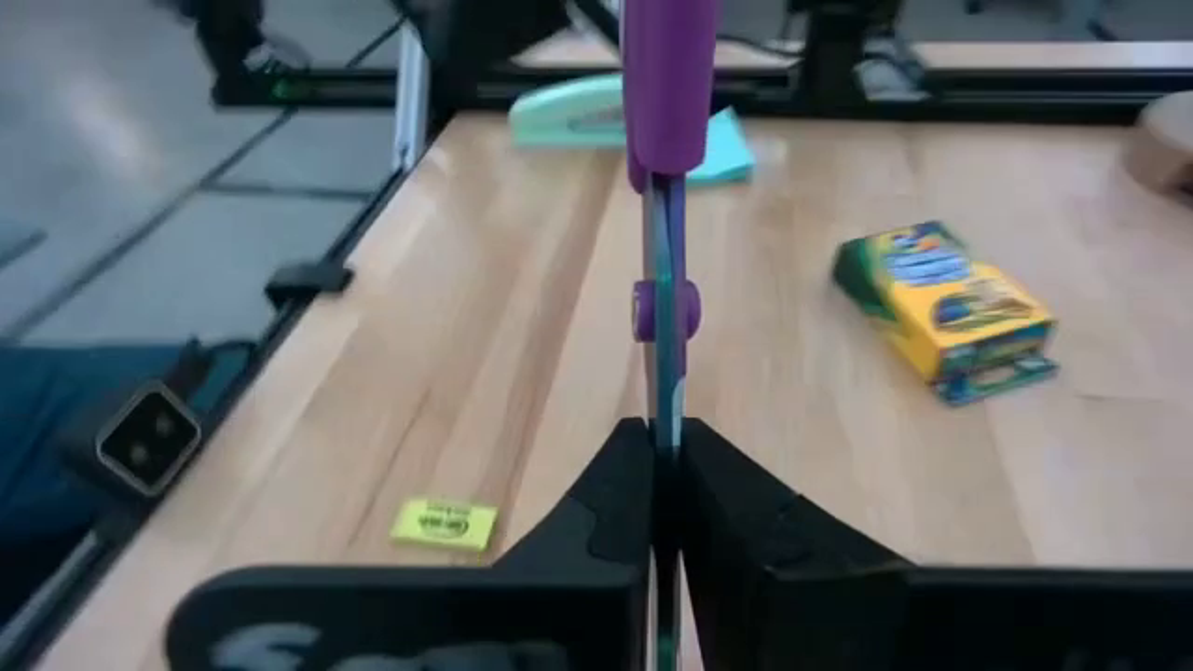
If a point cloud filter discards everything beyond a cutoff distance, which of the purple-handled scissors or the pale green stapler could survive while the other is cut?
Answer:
the purple-handled scissors
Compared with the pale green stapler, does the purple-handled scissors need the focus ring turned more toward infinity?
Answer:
no
